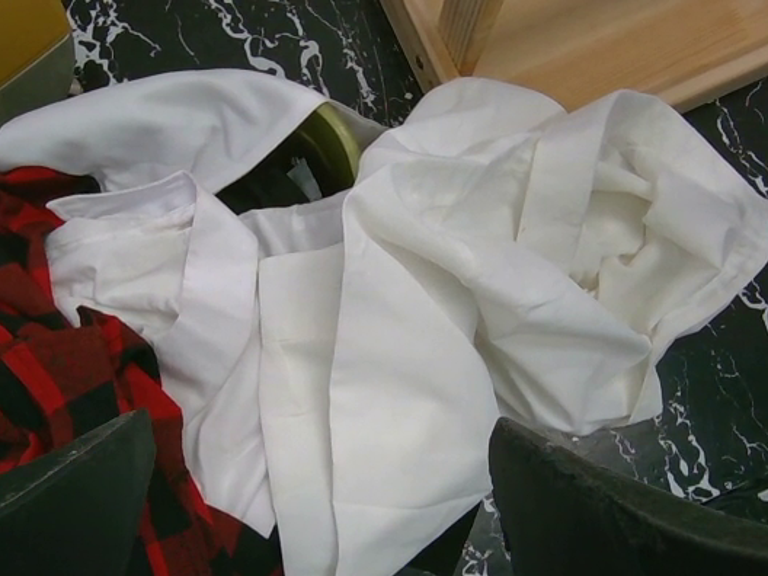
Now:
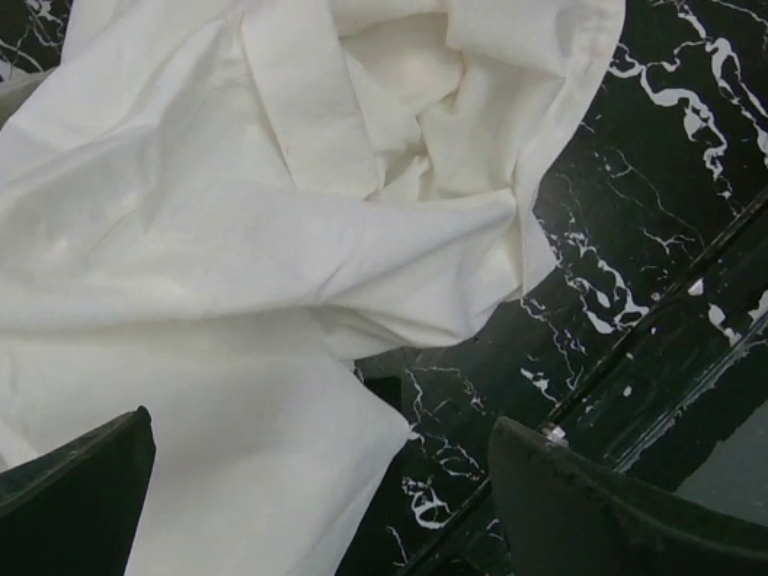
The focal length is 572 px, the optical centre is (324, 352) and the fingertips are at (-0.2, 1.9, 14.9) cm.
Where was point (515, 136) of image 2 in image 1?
[665, 302]
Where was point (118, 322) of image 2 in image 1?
[426, 257]
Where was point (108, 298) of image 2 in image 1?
[435, 235]
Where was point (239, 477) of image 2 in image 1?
[421, 411]
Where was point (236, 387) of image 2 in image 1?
[452, 346]
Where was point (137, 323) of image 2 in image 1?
[432, 265]
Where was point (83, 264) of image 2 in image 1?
[419, 214]
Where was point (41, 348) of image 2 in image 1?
[381, 245]
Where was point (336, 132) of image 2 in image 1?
[559, 233]
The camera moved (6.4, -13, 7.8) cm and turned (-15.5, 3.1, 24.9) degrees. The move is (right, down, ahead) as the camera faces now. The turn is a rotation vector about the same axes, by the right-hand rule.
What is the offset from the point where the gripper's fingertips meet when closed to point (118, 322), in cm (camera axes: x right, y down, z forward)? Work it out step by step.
In image 1: (426, 257)
Lens distortion: small
With the camera's turn undone = (426, 257) rotated by (15.5, -3.1, -24.9) degrees = (314, 60)
Parallax in y = 60 − 322 = -262 px
Pixels from centre = 60 − 352 = -292 px
Depth = (focal length × move down − pixels from centre × move ahead) ÷ parallax = (572 × (-13) − (-292) × 7.8) ÷ (-262) = (-7436 − (-2277.6)) ÷ (-262) = -5158.4 ÷ (-262) = 19.7 cm
Right of the camera = (x − centre x) × depth ÷ focal length = (118 − 324) × 19.7 ÷ 572 = -7.1 cm
Down from the camera = (y − centre y) × depth ÷ focal length = (322 − 352) × 19.7 ÷ 572 = -1.0 cm
Offset = (right, down, depth) − fingertips = (-7.1, -1.0, 19.7) − (-0.2, 1.9, 14.9) = (-6.9, -2.9, 4.8) cm
If I closed now, would that point be between the fingertips? no
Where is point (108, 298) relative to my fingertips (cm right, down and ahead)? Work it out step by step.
In image 1: (435, 235)
Lens distortion: small
With the camera's turn undone = (435, 235) rotated by (15.5, -3.1, -24.9) degrees = (313, 32)
Parallax in y = 32 − 298 = -266 px
Pixels from centre = 32 − 352 = -320 px
Depth = (focal length × move down − pixels from centre × move ahead) ÷ parallax = (572 × (-13) − (-320) × 7.8) ÷ (-266) = (-7436 − (-2496)) ÷ (-266) = -4940 ÷ (-266) = 18.6 cm
Right of the camera = (x − centre x) × depth ÷ focal length = (108 − 324) × 18.6 ÷ 572 = -7.0 cm
Down from the camera = (y − centre y) × depth ÷ focal length = (298 − 352) × 18.6 ÷ 572 = -1.8 cm
Offset = (right, down, depth) − fingertips = (-7.0, -1.8, 18.6) − (-0.2, 1.9, 14.9) = (-6.8, -3.7, 3.7) cm
If I closed now, would that point be between the fingertips? no
